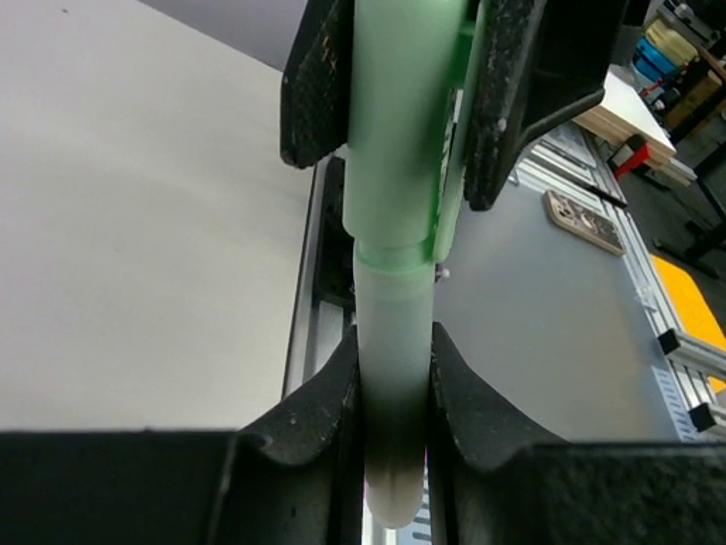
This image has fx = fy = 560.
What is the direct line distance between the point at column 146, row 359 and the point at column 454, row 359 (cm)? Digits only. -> 30.6
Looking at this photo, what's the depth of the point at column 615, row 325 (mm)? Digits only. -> 699
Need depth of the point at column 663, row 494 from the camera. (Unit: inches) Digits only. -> 1.2
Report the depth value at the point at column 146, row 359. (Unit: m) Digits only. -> 0.373
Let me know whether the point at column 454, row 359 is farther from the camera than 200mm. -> No.
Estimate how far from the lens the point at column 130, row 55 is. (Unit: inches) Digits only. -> 22.1
